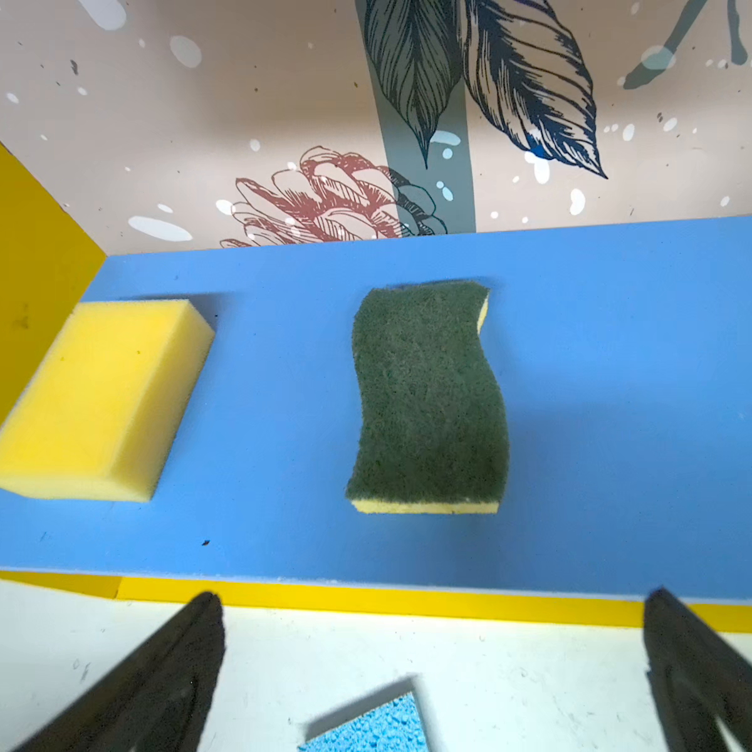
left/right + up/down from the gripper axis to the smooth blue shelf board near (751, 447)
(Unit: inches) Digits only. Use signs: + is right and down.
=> [5.5, 0.9]
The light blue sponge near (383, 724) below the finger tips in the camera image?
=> yes
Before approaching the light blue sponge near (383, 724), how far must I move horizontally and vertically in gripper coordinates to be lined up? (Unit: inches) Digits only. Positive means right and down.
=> [-1.2, 8.0]
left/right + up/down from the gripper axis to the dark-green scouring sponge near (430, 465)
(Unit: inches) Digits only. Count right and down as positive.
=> [-0.1, 1.1]
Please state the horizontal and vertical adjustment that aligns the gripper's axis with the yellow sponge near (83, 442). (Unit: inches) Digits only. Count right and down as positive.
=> [-6.5, 1.1]
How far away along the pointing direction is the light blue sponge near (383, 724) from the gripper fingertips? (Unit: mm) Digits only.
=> 76
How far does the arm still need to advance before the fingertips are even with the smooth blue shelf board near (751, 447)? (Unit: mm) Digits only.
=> 93
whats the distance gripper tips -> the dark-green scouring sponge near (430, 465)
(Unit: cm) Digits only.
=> 8.8
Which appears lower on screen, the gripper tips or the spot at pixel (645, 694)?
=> the spot at pixel (645, 694)
